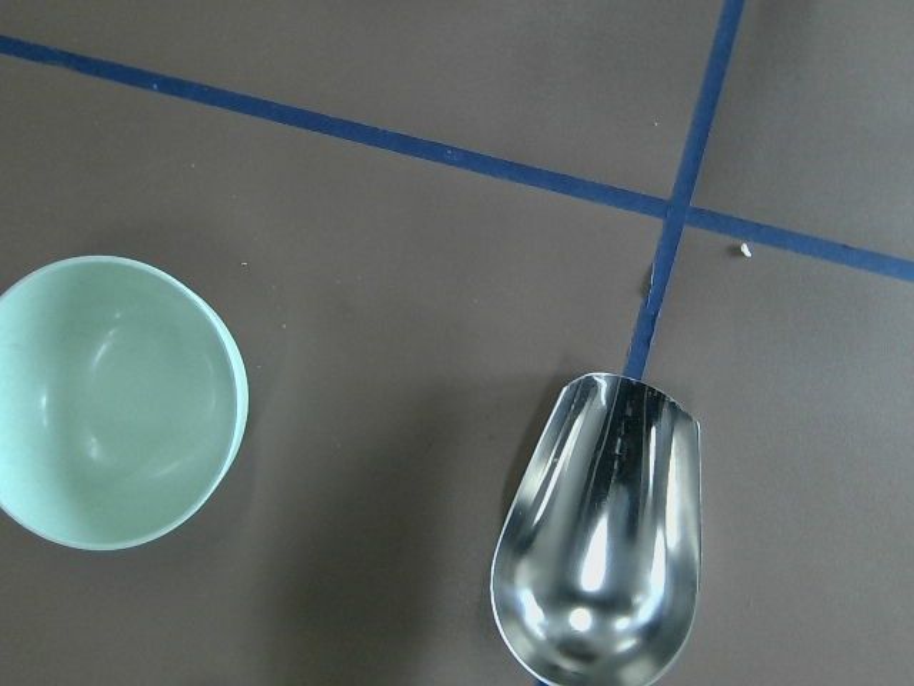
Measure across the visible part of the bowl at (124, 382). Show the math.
True size ~ 14.0 cm
Opposite edges: (124, 259), (124, 548)
Apparent size = 548 - 259 = 289 px
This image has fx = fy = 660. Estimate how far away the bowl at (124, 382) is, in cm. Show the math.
Depth = focal length * true size / apparent size = 660 * 14.0 / 289 = 32.0 cm
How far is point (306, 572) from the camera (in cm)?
35.5
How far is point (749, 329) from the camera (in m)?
0.342
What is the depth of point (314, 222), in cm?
35.5
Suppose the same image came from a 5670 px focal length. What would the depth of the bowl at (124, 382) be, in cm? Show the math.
Depth = focal length * true size / apparent size = 5670 * 14.0 / 289 = 274.7 cm
